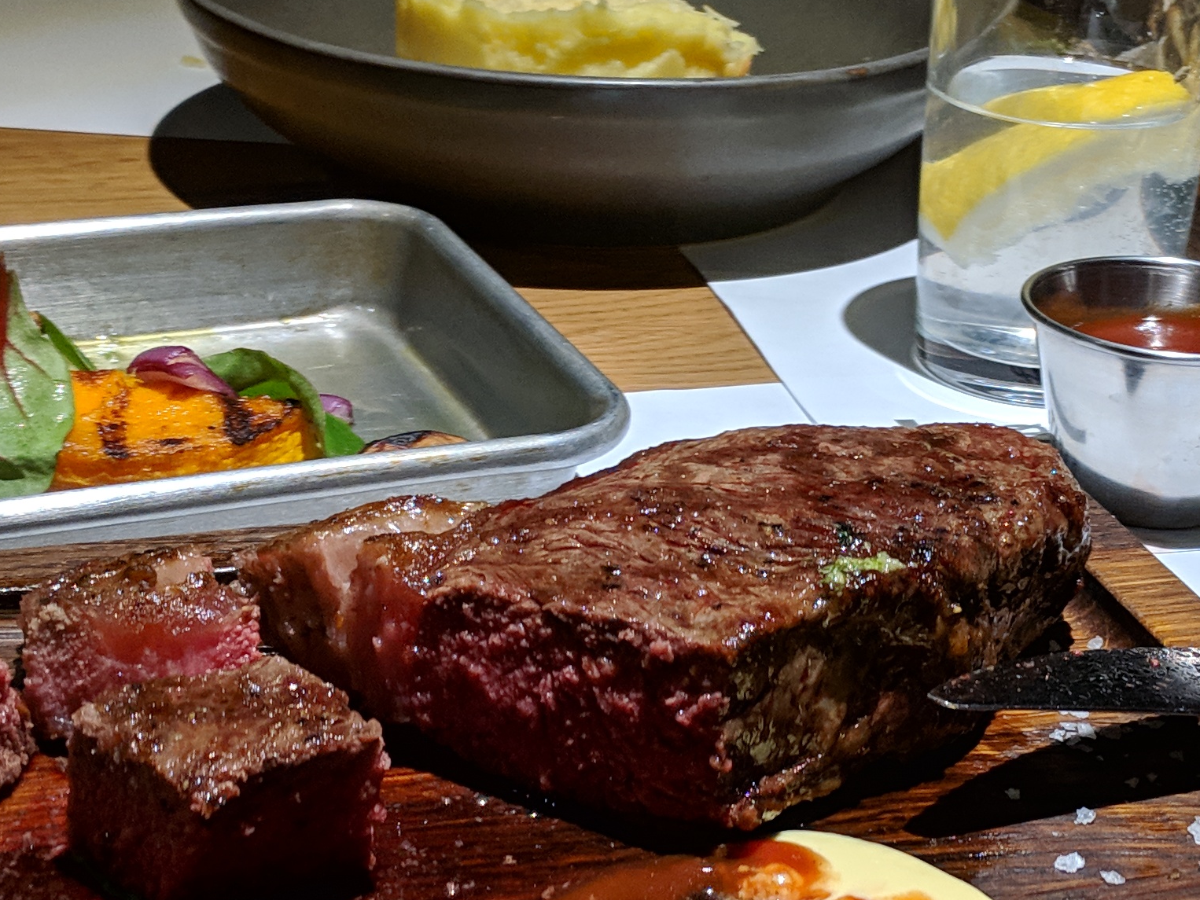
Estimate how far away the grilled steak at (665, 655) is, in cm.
39.0
